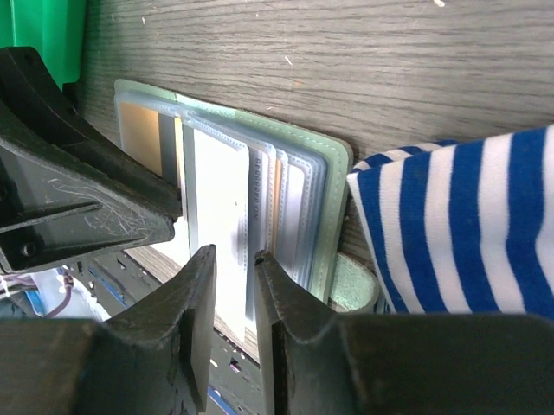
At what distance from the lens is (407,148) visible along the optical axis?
0.099 meters

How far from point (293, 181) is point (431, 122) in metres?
0.051

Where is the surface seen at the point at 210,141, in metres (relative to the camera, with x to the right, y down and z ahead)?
(-0.029, -0.029, 0.161)

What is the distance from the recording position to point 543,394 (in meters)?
0.032

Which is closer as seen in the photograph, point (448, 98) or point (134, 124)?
point (448, 98)

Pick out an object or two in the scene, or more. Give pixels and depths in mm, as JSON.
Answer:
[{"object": "white card", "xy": [221, 190], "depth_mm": 166}, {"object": "gold card", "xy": [138, 134], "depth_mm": 200}]

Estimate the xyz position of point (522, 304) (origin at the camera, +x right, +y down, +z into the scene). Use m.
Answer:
(0.049, 0.020, 0.079)

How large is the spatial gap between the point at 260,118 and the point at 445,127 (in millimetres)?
67

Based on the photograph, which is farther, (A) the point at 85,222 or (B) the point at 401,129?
(A) the point at 85,222

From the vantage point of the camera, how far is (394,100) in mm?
111

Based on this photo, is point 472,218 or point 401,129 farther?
point 401,129

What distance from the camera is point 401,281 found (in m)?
0.088

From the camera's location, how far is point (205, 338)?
0.111m

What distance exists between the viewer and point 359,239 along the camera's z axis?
0.440 feet

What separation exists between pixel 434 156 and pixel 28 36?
0.227 m

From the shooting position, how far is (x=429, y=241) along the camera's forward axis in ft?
0.262

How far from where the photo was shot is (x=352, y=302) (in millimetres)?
143

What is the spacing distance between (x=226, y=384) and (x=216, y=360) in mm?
17
